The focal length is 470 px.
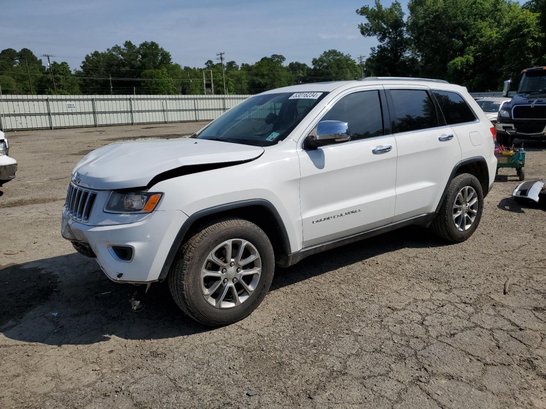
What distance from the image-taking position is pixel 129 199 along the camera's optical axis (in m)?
3.22

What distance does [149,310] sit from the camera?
3.91m

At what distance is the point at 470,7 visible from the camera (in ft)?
148

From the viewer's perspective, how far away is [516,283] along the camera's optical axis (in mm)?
4270

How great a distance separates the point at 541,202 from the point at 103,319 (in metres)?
6.24

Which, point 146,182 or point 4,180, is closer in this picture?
point 146,182

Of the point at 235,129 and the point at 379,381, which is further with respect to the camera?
the point at 235,129

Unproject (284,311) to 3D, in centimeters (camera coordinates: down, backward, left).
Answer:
(89, -385, -9)

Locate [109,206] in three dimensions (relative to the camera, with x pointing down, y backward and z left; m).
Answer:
(0.02, -3.27, 1.15)

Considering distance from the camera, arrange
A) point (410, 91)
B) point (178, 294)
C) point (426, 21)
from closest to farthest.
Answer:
point (178, 294) → point (410, 91) → point (426, 21)

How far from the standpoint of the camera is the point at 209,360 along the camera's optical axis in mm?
3150

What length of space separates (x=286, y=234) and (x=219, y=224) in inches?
24.6

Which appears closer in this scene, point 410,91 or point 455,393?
point 455,393

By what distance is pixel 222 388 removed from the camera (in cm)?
284

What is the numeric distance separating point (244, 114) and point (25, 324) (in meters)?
2.70

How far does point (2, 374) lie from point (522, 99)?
1481cm

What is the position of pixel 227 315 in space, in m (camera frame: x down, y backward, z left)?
(0.84, -3.54, 0.34)

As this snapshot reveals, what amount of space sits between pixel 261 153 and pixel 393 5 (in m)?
53.8

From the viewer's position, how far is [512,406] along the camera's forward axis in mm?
2605

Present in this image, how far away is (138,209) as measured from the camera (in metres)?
3.21

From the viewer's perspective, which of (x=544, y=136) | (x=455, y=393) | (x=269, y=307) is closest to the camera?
(x=455, y=393)

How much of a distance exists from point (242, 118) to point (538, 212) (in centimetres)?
470

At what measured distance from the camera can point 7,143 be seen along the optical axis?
8.75 metres
